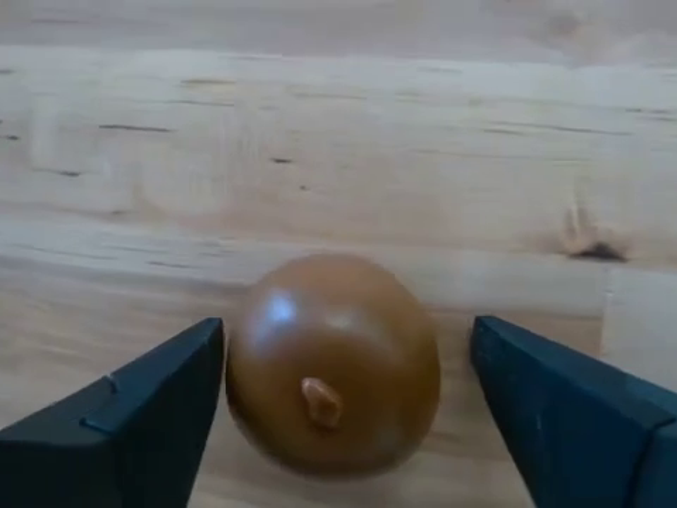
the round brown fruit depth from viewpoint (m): 0.085
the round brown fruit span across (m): 0.043
